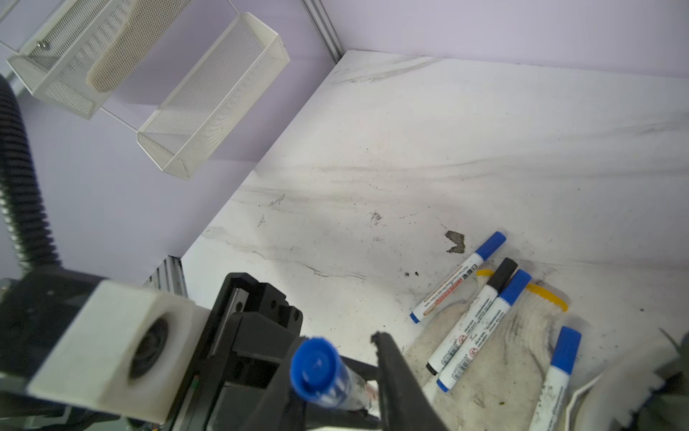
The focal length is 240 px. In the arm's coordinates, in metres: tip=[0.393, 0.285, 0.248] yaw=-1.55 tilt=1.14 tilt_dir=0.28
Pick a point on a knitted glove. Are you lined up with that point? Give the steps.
Knitted glove: at (499, 376)
Going straight down, the gripper lands at: (437, 370)
Error right in the picture ≈ 0.054 m
Error up in the picture ≈ -0.006 m
Picture right, in the arm's axes = (cos(yaw), sin(yaw)) = (cos(-1.55), sin(-1.55)) = (0.021, -1.000)
Picture up, in the arm's axes = (-sin(yaw), cos(yaw)) = (1.000, 0.021)
Move = error right × picture right + error up × picture up = 0.054 × (0.021, -1.000) + (-0.006) × (1.000, 0.021) = (-0.005, -0.054) m
Goal = tip + move = (0.393, 0.285) + (-0.005, -0.054) = (0.388, 0.231) m
Distance to move = √((-0.005)² + (-0.054)²) = 0.054 m
Lined up (within 0.02 m)? 0.054 ≥ 0.02, so no
